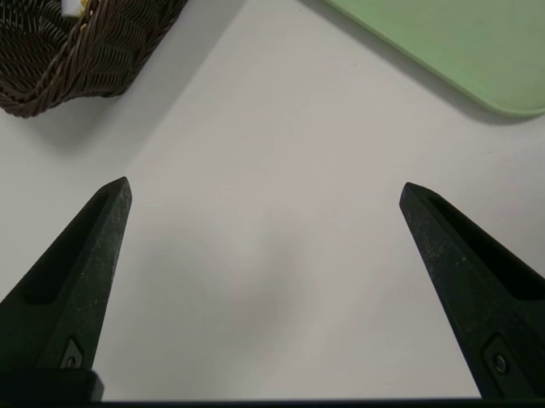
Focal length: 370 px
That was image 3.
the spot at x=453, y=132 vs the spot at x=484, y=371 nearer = The spot at x=484, y=371.
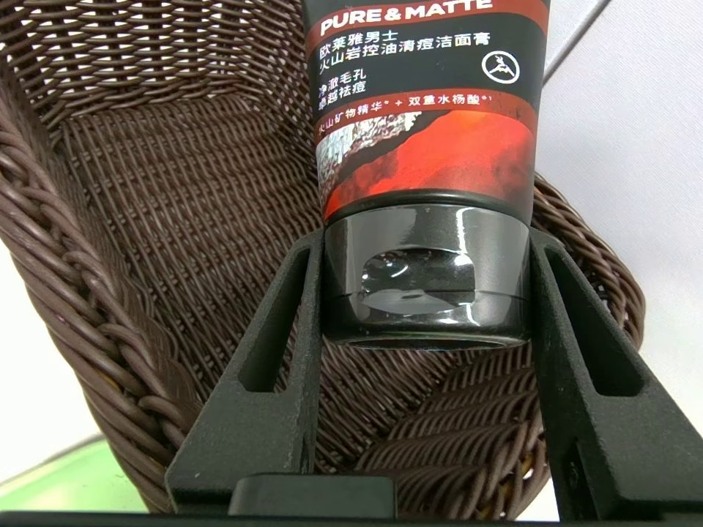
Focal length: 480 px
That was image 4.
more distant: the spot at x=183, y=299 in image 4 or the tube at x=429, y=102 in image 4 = The spot at x=183, y=299 in image 4.
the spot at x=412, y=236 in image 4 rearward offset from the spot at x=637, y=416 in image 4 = 21 millimetres.
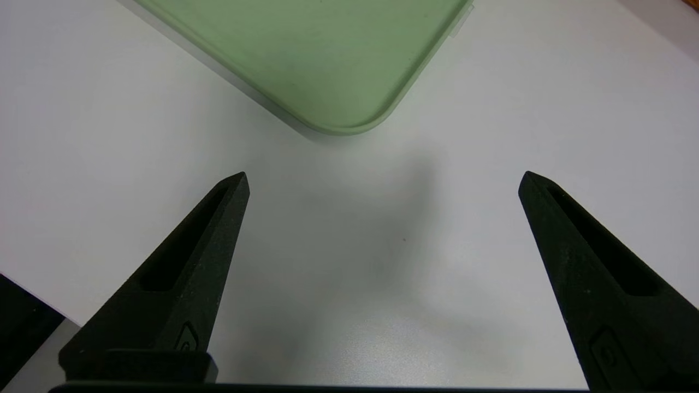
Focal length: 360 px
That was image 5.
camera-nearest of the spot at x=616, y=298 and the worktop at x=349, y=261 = The spot at x=616, y=298.
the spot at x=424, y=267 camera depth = 195 millimetres.
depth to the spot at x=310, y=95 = 200 millimetres.
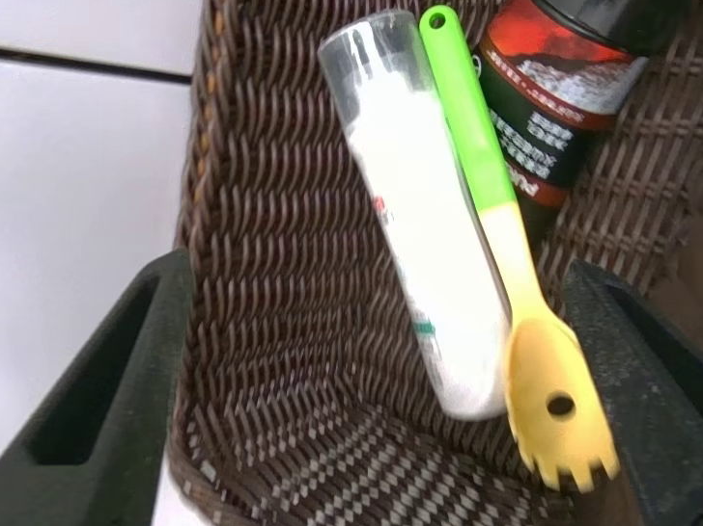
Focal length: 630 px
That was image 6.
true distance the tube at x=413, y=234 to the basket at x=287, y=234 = 64 millimetres.
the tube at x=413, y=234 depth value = 231 millimetres.
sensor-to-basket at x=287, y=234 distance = 270 millimetres.
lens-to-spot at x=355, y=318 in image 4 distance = 89 millimetres.
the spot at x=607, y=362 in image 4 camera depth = 80 millimetres.
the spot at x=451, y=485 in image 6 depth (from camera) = 267 millimetres.
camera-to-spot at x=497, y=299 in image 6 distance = 229 millimetres.
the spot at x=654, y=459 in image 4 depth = 60 millimetres.
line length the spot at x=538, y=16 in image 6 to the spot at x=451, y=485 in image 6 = 187 millimetres.
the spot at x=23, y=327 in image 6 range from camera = 216 millimetres.
